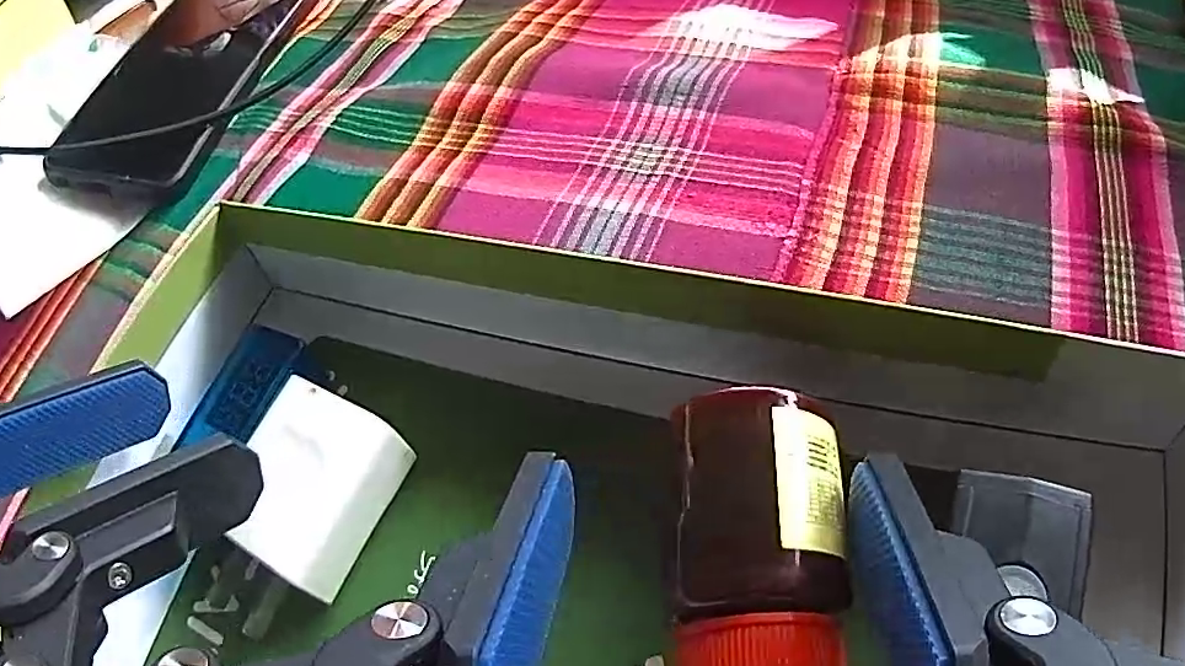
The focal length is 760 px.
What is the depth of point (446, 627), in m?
0.077
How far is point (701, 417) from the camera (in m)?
0.123
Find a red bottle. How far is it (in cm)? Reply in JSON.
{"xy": [760, 587], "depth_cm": 10.3}
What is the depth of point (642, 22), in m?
0.263
